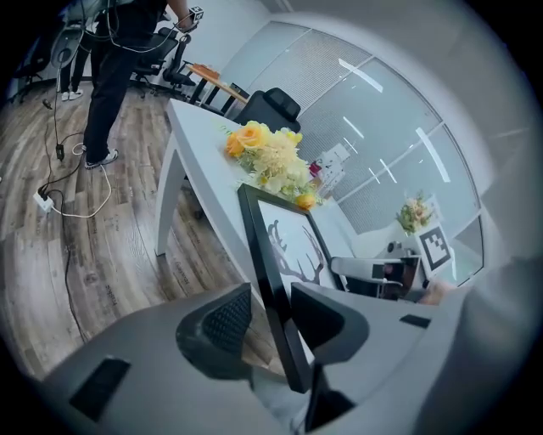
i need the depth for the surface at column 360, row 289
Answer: It's about 150 mm away.
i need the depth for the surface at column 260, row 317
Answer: It's about 715 mm away.
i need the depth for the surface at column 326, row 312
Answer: It's about 63 mm away.
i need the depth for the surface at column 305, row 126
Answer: It's about 1316 mm away.
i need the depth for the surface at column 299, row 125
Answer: It's about 1013 mm away.
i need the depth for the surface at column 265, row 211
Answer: It's about 142 mm away.
